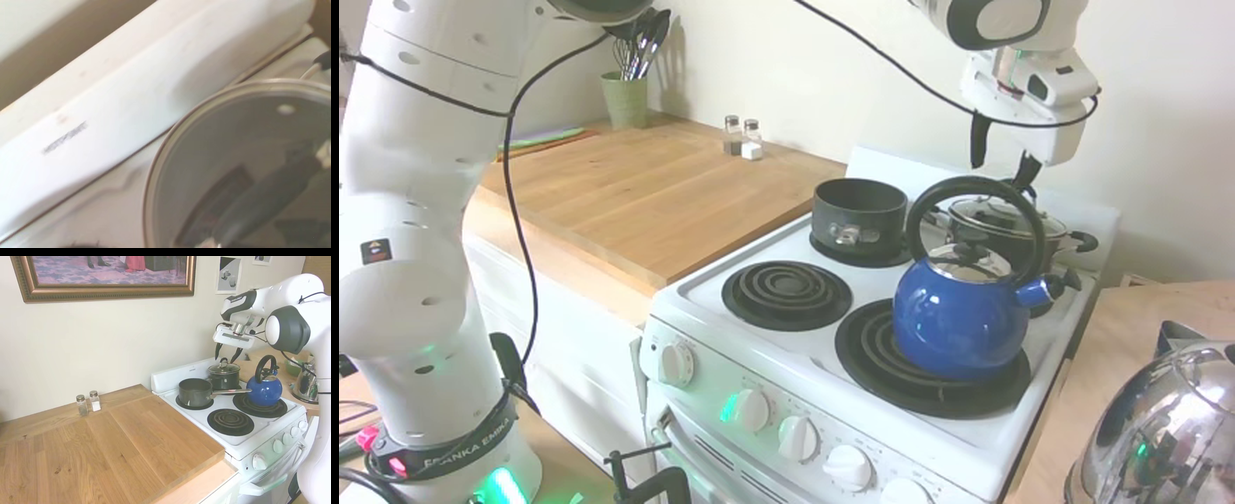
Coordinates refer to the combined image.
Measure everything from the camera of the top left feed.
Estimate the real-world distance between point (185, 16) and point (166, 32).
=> ~18 millimeters
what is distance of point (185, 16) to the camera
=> Close to 232 millimeters.
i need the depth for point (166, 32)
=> The camera is 232 millimeters from point (166, 32).
